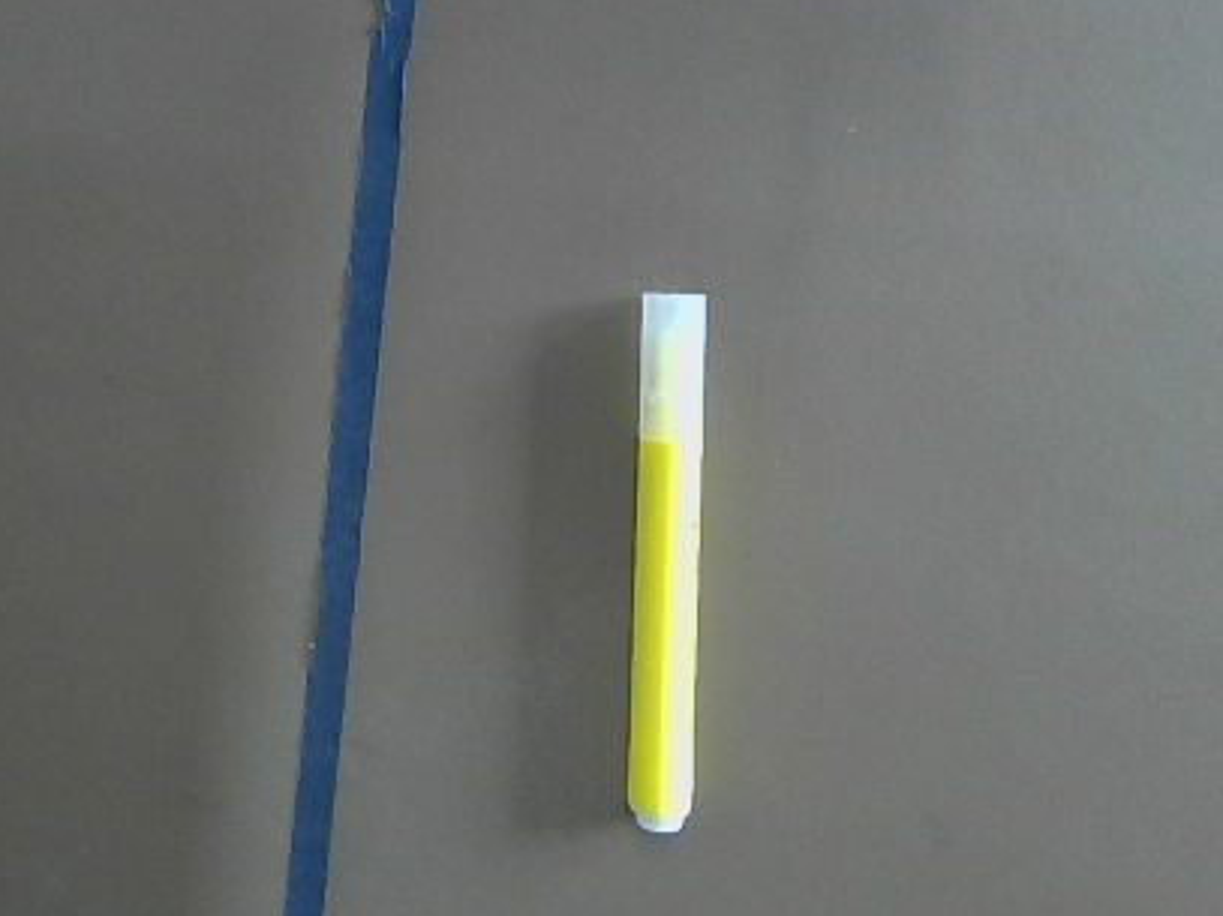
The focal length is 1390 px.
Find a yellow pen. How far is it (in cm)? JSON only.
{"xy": [674, 316], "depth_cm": 34.3}
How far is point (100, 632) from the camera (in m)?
0.351
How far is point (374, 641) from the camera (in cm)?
35.1
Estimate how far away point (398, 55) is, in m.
0.345
